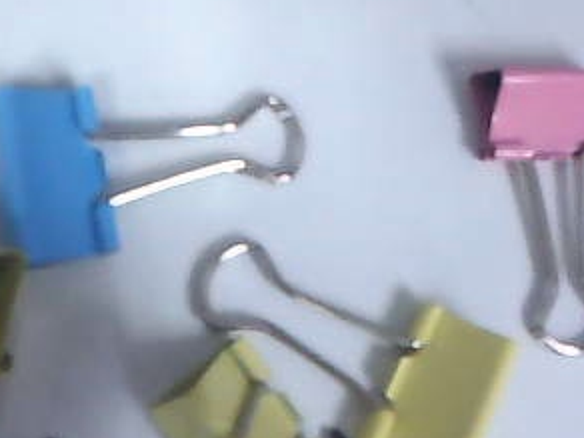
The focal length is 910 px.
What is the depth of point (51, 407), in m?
0.129
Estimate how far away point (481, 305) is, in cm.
15.1
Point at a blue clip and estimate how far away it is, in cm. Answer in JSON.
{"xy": [59, 205], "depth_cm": 12.9}
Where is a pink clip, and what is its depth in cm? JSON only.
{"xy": [543, 115], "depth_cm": 15.5}
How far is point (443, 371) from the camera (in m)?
0.140
